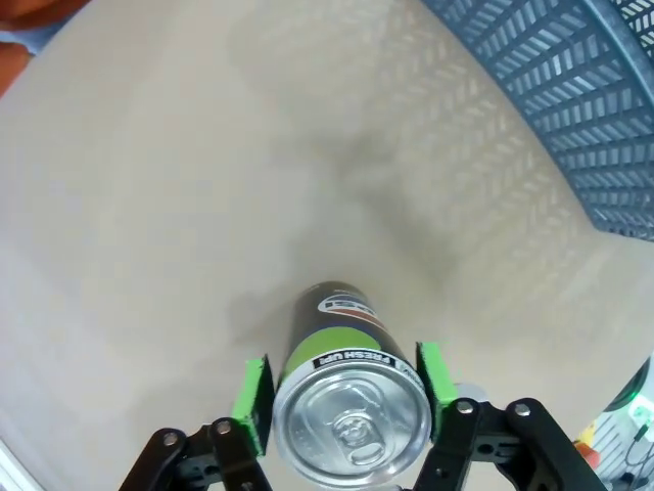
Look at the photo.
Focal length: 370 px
**Estimate how far from the lens the spot at pixel (111, 257) is. Use cm. Format: JSON**
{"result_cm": 23.6}

**Give the depth of the spot at pixel (516, 131) relative to the camera. Use cm. Format: JSON**
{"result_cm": 24.3}

**Give me the range from the camera to the spot at pixel (141, 195). Use cm. Format: JSON**
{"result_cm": 23.3}

**Depth reading at the spot at pixel (279, 227)? Use cm. Format: JSON**
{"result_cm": 24.1}

**How far away from the viewer does the spot at pixel (193, 158) sit? Use cm. Format: JSON**
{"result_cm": 23.3}

**depth of the spot at pixel (424, 36)
Use cm. Format: JSON**
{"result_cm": 23.3}

